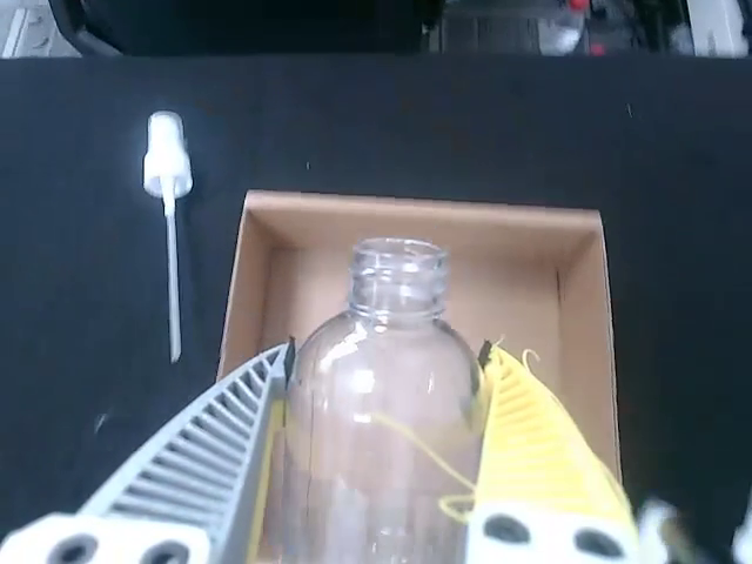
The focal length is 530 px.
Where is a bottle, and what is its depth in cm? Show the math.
Pixel: (382, 393)
Edge pixels: (287, 401), (476, 401)
Size in the image = 476 − 287 = 189 px
Real size ≈ 3.9 cm
Depth = focal length × real size / size in the image = 530 × 3.9 / 189 = 10.9 cm
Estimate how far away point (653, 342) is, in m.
0.258
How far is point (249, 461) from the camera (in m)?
0.093
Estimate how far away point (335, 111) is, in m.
0.307
